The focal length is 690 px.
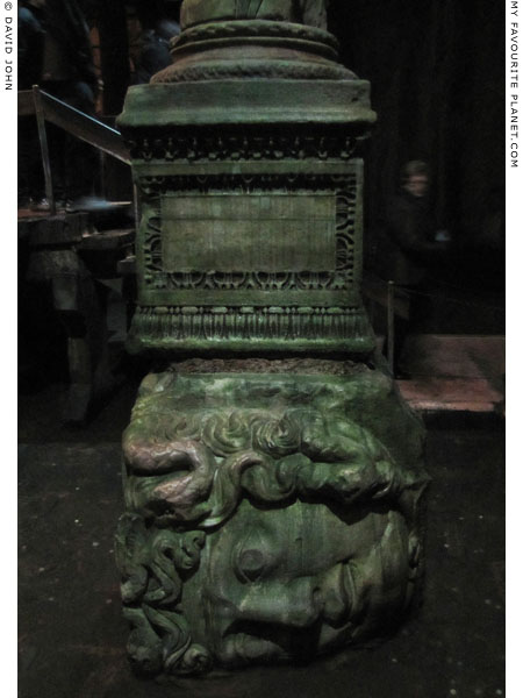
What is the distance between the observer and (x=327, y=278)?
2.22m

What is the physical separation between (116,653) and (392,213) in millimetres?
3175

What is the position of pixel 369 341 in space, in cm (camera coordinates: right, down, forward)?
(35, -2, 225)

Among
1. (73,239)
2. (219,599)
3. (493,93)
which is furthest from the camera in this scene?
(493,93)

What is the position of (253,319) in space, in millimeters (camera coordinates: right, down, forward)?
(-25, -96, 2230)

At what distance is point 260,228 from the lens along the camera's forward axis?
220 centimetres

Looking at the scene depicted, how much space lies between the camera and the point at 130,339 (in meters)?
2.30

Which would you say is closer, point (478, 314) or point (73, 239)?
point (73, 239)

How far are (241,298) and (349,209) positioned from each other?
45 cm

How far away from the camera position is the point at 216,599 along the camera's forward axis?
2010 millimetres

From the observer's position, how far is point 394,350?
4.69 meters

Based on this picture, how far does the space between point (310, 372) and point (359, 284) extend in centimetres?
33

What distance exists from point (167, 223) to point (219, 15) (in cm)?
69

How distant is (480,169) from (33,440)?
4.41 m

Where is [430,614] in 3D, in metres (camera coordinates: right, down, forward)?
(0.57, 0.90, 2.32)

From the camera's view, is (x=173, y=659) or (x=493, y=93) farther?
(x=493, y=93)

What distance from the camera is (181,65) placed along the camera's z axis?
221cm

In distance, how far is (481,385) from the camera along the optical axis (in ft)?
14.8

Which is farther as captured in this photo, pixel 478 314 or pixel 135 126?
pixel 478 314

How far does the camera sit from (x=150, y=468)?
2.03 m

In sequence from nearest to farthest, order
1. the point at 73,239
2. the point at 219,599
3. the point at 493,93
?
the point at 219,599 → the point at 73,239 → the point at 493,93

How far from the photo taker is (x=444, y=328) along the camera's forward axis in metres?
5.96

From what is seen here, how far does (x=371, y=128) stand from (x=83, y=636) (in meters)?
1.87
